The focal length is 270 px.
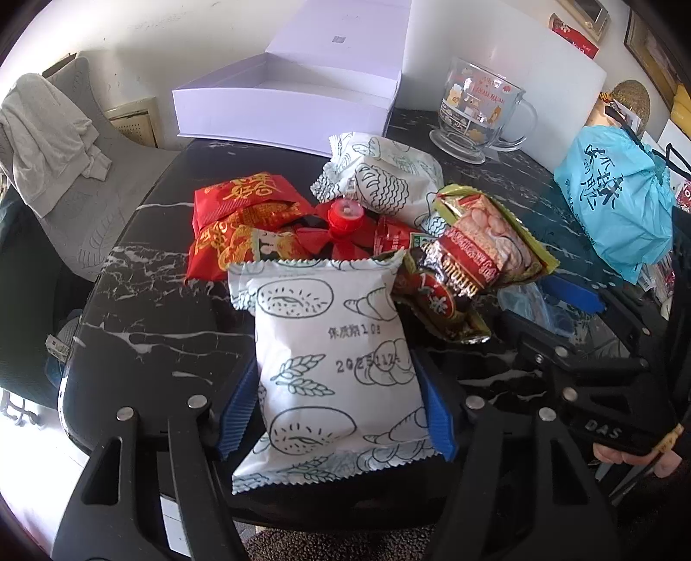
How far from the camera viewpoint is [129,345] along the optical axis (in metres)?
0.12

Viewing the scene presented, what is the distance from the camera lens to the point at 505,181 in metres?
0.27

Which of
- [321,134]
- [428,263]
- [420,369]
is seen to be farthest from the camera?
[321,134]

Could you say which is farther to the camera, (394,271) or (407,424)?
(394,271)

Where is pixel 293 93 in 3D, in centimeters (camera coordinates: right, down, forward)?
(-3.7, -15.2, 17.9)

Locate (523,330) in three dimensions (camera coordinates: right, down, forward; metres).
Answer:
(0.102, 0.029, 0.118)

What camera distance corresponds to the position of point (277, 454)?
72mm

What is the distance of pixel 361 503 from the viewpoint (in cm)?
9.1

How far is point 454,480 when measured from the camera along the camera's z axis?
3.88 inches

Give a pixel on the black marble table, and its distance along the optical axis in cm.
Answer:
(143, 302), 13.0 cm

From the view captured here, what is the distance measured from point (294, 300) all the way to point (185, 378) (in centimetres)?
7.7

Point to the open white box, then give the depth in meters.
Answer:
[284,103], 0.189 meters

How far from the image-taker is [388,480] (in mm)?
99

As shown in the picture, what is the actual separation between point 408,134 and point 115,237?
0.65 m

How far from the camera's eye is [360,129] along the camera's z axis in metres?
0.20

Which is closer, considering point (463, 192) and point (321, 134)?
point (463, 192)

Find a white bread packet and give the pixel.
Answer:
(332, 367)

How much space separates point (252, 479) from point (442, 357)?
0.12 metres

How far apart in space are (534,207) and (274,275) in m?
0.31

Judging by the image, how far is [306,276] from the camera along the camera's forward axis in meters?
0.10
